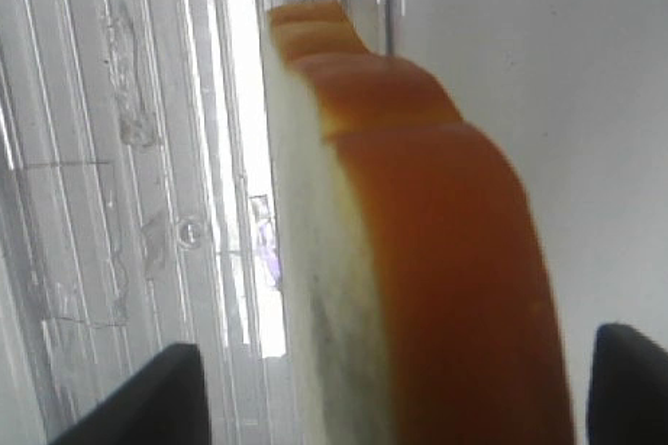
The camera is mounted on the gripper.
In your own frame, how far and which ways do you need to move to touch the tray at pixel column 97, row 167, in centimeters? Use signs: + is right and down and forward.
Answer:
-8.3, -0.4, 10.5
